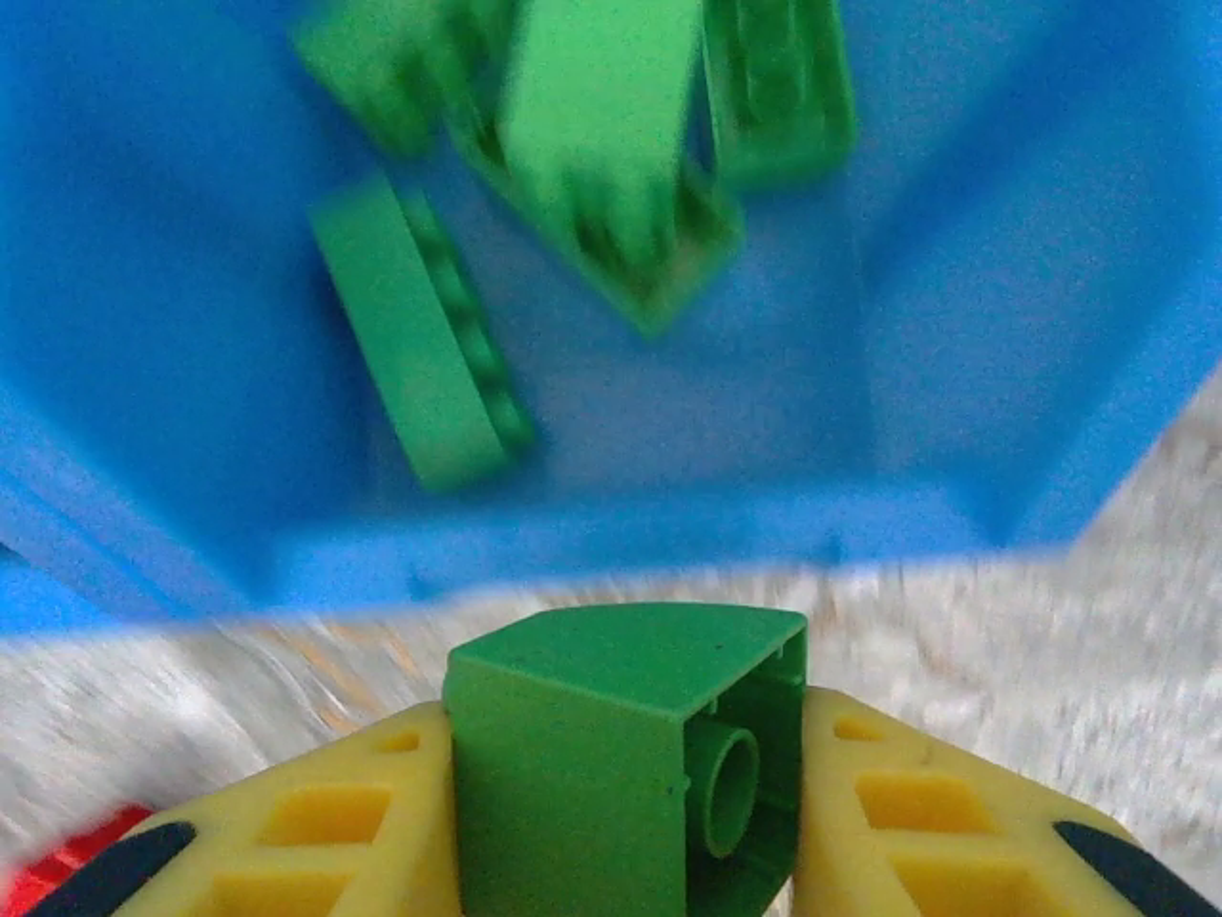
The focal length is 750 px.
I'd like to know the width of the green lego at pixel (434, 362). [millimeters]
26 millimetres.
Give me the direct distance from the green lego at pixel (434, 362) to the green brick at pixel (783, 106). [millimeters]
98 millimetres.
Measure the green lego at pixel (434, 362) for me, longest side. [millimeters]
67 millimetres.
